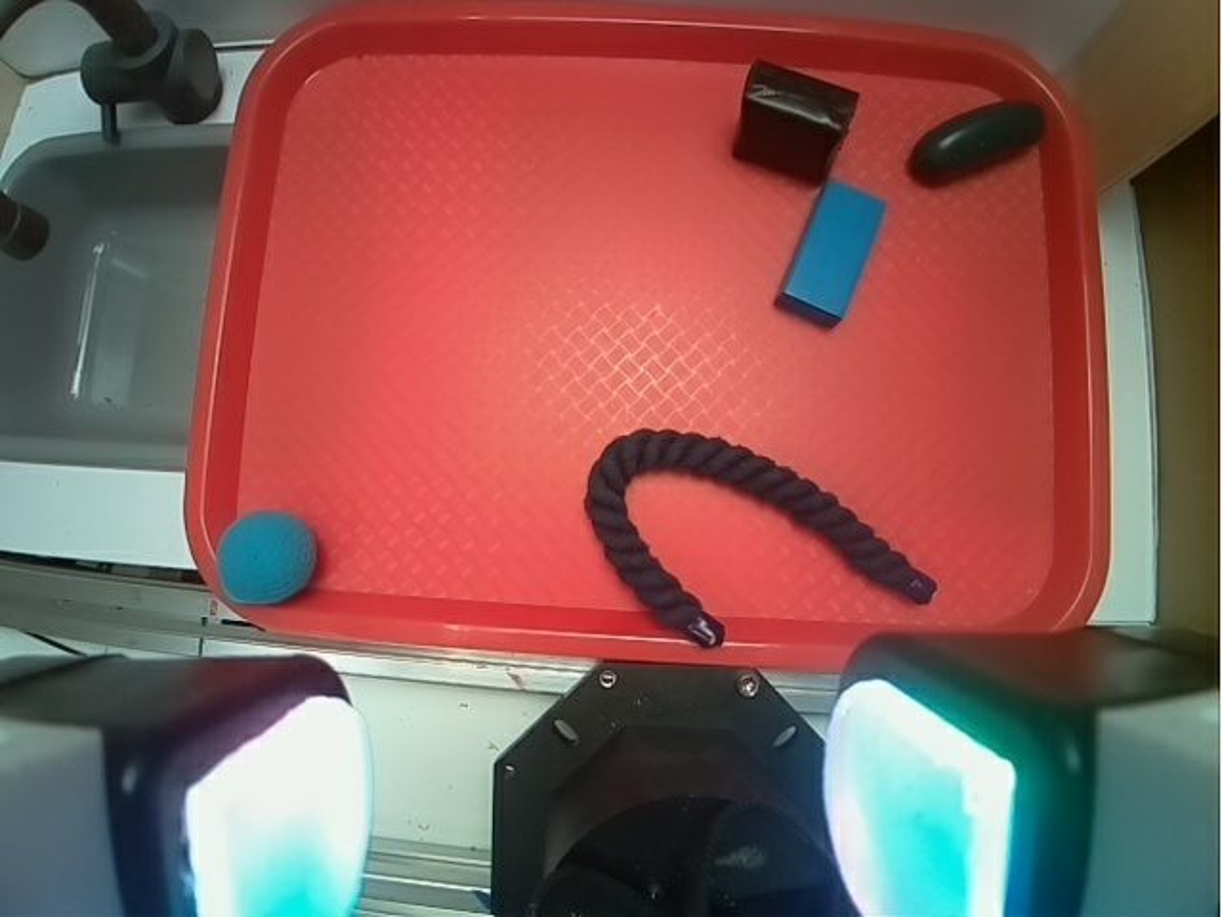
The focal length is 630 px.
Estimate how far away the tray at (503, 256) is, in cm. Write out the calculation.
True size: about 44.3 cm
Edge pixels: (209, 311), (1104, 358)
Size in pixels = sqrt((1104 - 209)^2 + (358 - 311)^2) = 896 px
Distance = focal length * true size / size in pixels = 630 * 44.3 / 896 = 31.1 cm
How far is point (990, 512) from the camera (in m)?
0.299
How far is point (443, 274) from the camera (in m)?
0.317
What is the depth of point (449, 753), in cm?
30.9
